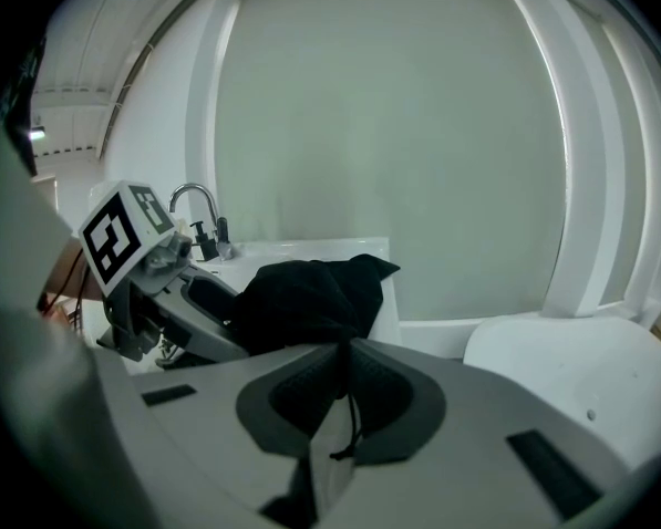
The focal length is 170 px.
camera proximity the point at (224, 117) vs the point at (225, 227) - The point at (225, 227)
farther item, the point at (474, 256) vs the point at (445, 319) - The point at (445, 319)
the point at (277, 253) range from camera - 48.8 centimetres
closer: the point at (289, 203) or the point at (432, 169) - The point at (432, 169)
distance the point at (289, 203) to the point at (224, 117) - 56.0 centimetres
